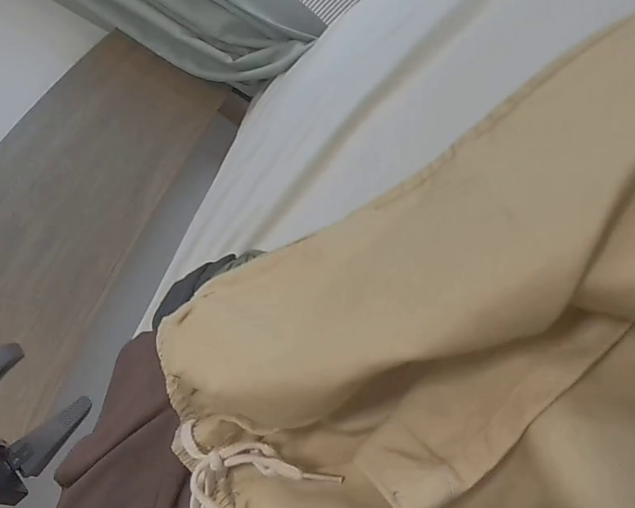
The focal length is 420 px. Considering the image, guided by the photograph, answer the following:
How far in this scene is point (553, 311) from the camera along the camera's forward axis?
0.368 ft

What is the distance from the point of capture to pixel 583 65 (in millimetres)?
231

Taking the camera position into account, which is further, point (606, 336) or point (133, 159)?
point (133, 159)

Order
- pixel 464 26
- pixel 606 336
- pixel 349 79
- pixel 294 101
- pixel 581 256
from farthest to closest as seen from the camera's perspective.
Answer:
1. pixel 294 101
2. pixel 349 79
3. pixel 464 26
4. pixel 606 336
5. pixel 581 256

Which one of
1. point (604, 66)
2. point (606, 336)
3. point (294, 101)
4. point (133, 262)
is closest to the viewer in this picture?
point (606, 336)

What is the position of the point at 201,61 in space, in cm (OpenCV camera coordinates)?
(-31.2, -53.9, 111.9)

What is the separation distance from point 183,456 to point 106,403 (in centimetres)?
20.9

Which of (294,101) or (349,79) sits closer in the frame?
(349,79)

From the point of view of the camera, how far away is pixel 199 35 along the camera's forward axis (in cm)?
109.1

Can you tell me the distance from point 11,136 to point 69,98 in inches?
7.24

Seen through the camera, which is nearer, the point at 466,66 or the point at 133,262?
the point at 466,66

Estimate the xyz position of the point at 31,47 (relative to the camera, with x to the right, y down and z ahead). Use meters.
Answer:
(-0.768, -0.596, 0.983)

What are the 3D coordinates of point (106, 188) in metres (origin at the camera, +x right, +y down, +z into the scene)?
(-0.486, -0.164, 0.929)

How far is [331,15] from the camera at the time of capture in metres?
1.16

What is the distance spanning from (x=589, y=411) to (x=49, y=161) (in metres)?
1.05

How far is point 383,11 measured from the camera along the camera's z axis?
2.333ft

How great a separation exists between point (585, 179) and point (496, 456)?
3.68 inches

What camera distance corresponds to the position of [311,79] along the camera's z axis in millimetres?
823

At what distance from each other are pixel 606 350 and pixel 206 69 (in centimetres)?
121.3

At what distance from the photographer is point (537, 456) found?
4.72 inches

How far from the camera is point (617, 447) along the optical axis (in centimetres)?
10.5

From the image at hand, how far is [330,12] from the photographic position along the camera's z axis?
1.15 meters

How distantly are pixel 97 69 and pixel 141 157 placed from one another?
0.979 ft
